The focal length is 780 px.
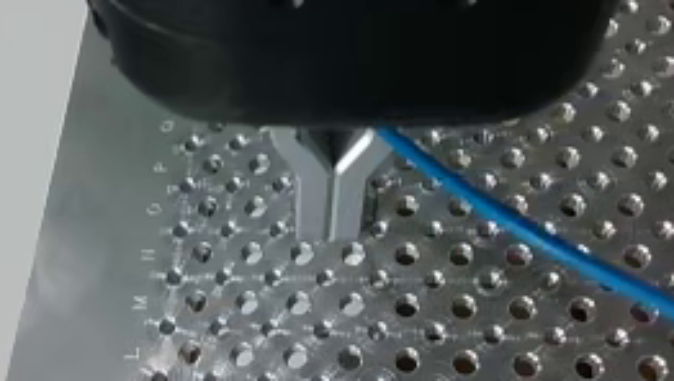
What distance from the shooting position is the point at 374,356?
0.934ft

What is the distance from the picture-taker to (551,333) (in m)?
0.284

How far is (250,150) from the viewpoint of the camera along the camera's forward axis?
1.072 ft

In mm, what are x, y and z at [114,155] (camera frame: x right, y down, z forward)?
(-97, -15, 333)

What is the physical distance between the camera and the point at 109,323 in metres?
0.300

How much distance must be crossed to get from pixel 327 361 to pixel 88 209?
120mm

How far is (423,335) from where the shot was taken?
28.6 centimetres

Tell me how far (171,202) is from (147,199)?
0.035 ft

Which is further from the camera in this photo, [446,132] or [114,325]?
[446,132]

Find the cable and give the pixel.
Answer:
[549, 245]

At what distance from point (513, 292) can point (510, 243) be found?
0.062ft

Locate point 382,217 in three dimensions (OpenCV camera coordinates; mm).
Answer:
(17, 11, 308)

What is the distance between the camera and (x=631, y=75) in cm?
32.2

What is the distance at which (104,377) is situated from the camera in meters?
0.291

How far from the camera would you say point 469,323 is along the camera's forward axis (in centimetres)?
28.6

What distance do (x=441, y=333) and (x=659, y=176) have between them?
101mm

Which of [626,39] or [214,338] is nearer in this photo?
[214,338]

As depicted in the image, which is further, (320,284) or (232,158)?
(232,158)
